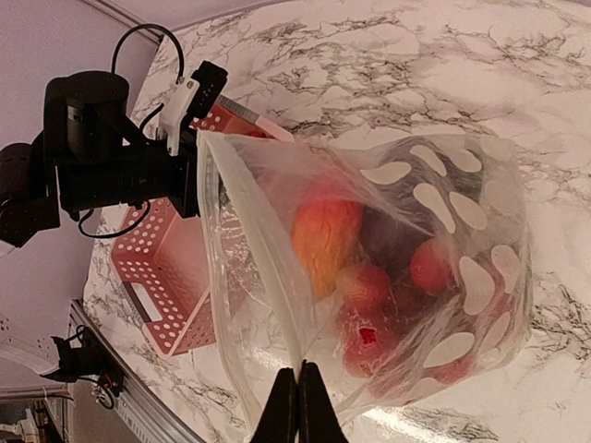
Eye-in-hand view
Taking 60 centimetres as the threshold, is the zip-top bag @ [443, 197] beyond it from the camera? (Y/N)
N
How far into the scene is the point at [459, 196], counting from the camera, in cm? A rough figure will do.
roughly 26 centimetres
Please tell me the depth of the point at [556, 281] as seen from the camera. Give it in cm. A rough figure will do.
roughly 21 centimetres
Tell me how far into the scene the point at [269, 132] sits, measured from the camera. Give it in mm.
roughly 303 millimetres
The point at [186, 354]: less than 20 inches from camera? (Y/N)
Y
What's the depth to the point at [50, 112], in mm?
roughly 178 millimetres
